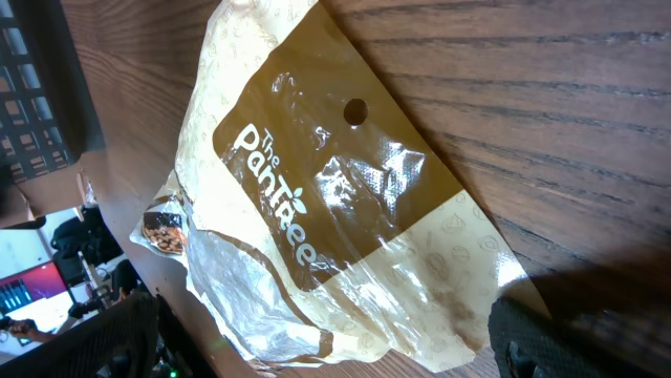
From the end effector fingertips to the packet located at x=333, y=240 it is 24 mm.
